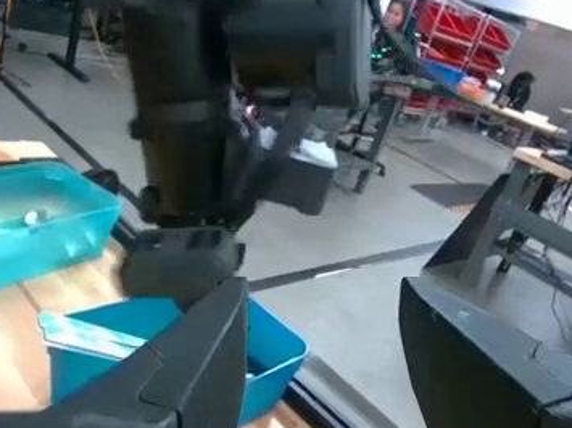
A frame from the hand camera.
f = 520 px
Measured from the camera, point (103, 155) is 3.14m away.
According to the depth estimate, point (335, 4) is 0.24m from the camera.
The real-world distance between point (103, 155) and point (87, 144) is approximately 0.16m.
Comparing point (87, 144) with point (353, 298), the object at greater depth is point (87, 144).
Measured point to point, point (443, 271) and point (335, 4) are 3.03m apart.
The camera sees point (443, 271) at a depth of 3.10m.
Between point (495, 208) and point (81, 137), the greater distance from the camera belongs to point (81, 137).
